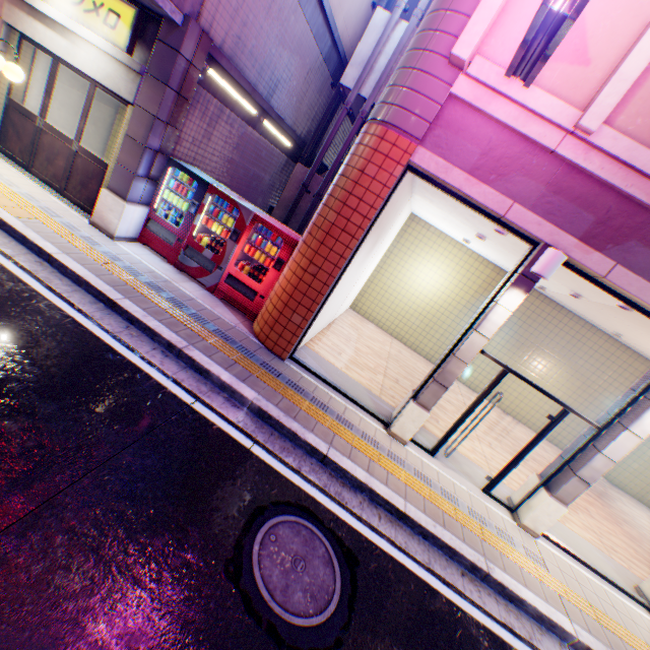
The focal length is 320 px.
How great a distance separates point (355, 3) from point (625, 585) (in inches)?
627

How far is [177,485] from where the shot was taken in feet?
11.2

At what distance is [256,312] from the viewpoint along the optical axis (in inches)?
282

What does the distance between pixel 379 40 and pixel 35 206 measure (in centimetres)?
944

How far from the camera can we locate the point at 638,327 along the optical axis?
7.53 meters

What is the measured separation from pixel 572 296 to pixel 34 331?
1091 cm

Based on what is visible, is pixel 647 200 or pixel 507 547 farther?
pixel 507 547

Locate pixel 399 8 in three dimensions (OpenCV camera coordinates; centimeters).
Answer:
(200, -848, 871)

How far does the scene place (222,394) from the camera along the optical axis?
5.00m

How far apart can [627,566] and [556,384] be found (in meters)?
6.35

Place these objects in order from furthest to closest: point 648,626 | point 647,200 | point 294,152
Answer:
point 294,152
point 648,626
point 647,200

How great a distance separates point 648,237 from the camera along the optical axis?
15.5ft

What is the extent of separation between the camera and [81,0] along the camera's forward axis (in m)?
6.15

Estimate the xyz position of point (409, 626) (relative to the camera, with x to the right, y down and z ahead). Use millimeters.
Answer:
(912, 3239, 3496)

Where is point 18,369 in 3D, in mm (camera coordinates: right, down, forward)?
(-3362, 485, 3568)

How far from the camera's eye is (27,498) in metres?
2.66

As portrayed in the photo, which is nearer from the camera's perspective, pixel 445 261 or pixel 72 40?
pixel 72 40

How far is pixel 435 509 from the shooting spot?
5109 millimetres

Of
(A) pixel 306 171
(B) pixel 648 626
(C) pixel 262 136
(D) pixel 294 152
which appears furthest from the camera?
(D) pixel 294 152

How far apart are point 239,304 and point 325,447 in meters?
3.79

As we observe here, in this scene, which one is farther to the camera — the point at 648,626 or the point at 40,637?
the point at 648,626

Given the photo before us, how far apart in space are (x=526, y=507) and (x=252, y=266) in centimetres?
729

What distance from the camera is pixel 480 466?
24.2 ft
